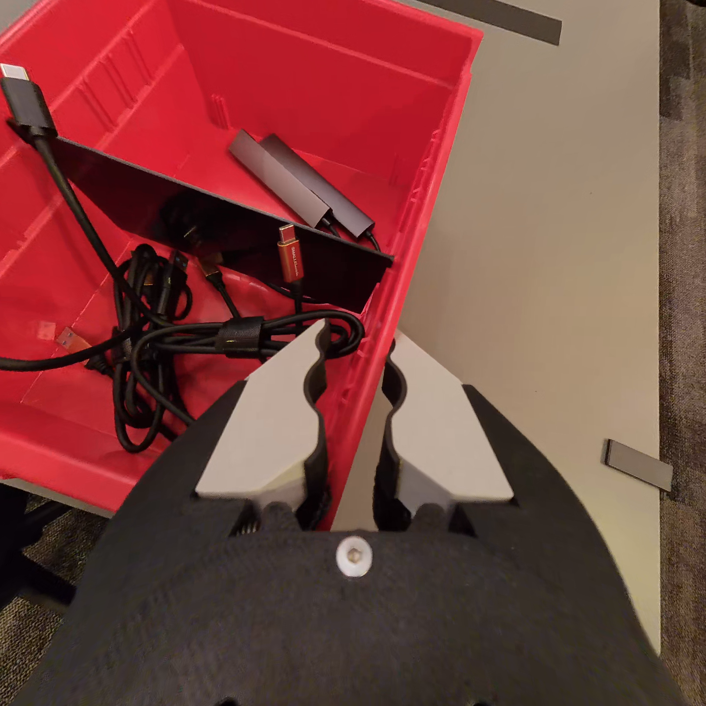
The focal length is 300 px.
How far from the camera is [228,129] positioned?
10.13 inches

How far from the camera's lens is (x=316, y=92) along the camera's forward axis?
21.6 cm

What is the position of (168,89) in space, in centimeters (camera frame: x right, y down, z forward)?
(-13.2, -18.8, 21.2)

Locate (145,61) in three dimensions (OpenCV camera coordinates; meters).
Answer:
(-0.135, -0.190, 0.193)

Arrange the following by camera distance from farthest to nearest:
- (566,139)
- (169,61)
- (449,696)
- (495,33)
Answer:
(495,33)
(566,139)
(169,61)
(449,696)

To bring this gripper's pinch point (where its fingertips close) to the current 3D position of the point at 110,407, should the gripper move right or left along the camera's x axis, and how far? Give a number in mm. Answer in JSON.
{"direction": "left", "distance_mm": 152}

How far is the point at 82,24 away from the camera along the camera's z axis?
0.515ft

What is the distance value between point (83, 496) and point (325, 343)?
0.127 metres

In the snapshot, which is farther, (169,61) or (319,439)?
(169,61)

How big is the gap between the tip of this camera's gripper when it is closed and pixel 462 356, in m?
0.108

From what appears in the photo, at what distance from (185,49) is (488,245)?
0.887ft

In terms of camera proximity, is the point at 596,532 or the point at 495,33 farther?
the point at 495,33

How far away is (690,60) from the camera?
4.936 ft

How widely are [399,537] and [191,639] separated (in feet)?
0.109

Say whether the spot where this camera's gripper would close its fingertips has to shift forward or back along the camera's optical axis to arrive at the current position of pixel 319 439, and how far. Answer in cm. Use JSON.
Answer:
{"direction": "back", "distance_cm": 7.8}

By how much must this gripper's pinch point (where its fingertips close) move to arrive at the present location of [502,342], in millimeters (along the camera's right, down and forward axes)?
(114, 7, 75)

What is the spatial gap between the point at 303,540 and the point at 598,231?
0.343m

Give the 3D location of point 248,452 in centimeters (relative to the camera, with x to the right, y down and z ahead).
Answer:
(-2.5, 2.4, 7.1)

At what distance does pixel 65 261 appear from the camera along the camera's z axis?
0.178 meters

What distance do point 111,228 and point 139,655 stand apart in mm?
243

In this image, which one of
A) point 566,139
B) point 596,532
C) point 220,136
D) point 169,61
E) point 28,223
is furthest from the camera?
point 566,139

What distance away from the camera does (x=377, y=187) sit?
0.257m

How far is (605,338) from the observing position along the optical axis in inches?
9.24

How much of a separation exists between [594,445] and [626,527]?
0.171 feet

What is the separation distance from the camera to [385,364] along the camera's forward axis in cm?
10.6

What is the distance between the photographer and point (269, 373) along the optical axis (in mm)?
97
